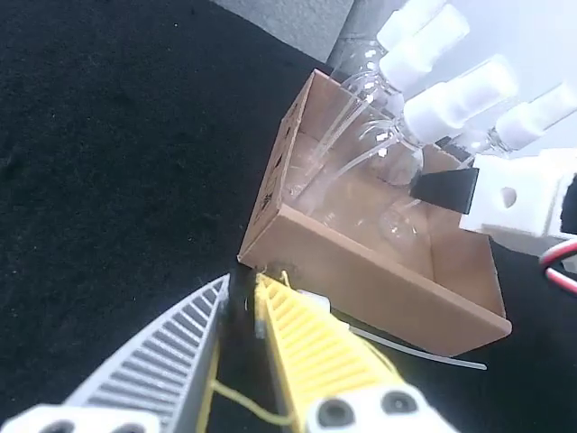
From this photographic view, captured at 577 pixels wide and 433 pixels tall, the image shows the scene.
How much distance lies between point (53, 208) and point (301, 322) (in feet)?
0.496

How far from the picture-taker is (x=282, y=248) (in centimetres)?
21.6

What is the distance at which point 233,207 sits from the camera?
0.256 metres

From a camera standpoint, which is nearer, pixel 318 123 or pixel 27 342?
pixel 27 342

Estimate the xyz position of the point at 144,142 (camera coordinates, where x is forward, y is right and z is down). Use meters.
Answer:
(0.252, -0.082, -0.042)

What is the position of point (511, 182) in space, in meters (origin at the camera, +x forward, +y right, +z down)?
(0.176, 0.099, -0.012)

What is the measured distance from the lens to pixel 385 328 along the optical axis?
0.256 m

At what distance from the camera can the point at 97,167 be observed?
22.6 centimetres

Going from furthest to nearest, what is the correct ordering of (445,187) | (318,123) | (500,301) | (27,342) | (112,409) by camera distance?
(318,123) → (500,301) → (445,187) → (27,342) → (112,409)

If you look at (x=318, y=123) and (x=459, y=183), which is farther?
(x=318, y=123)

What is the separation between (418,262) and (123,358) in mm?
267

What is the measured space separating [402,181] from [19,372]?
19.0 cm

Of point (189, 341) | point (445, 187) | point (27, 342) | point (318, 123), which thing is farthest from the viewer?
point (318, 123)

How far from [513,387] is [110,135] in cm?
31.4

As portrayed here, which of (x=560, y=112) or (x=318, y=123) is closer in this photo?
(x=560, y=112)

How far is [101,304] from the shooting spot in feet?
0.614

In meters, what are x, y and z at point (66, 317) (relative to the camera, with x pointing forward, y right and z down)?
(0.178, -0.092, 0.046)

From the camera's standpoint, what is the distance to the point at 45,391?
0.159 metres

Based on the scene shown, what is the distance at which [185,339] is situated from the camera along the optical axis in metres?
0.097

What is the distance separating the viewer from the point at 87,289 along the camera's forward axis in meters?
0.188

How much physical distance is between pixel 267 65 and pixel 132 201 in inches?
8.12

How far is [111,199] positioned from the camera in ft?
0.718

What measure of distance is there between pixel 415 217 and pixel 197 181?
19.1cm
